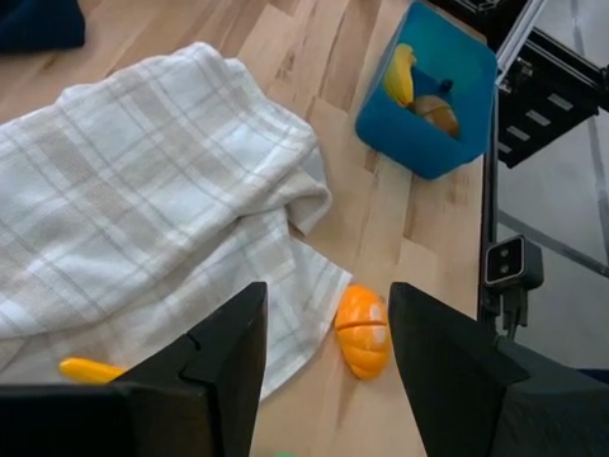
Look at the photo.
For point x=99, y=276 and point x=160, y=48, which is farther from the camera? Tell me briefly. I'd go with point x=160, y=48.
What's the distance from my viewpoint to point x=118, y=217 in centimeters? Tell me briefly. 28.7 cm.
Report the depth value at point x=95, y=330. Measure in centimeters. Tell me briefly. Roughly 25.8 cm.
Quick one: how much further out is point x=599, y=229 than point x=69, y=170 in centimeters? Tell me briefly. I'd say 183.7 cm.
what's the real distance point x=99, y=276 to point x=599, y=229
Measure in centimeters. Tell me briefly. They're about 248.0 cm apart.
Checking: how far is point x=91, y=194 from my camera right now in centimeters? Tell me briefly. Close to 28.3 cm.
